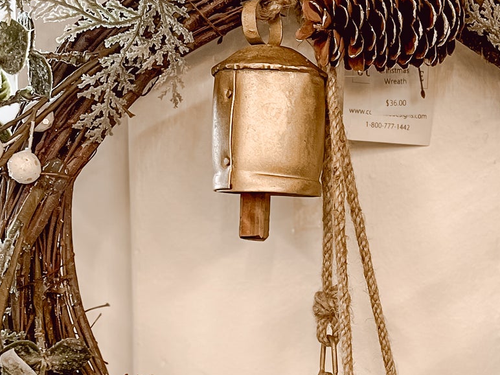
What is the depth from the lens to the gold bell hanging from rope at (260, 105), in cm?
70.6
